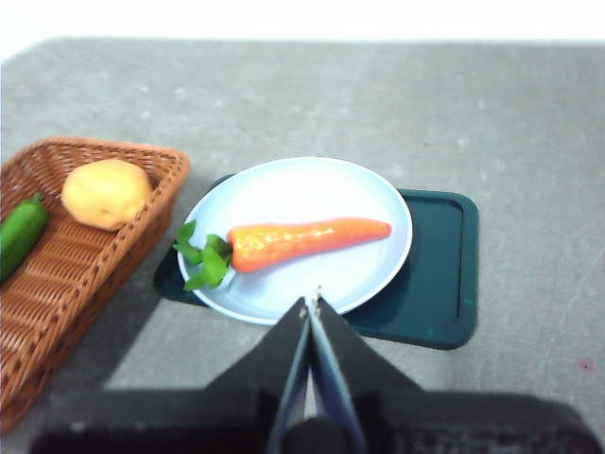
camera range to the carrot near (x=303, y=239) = 34.8cm
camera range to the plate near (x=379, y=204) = 38.5cm
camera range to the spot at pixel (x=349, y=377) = 8.3cm
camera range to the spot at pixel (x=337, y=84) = 60.7cm
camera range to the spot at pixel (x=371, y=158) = 47.5cm
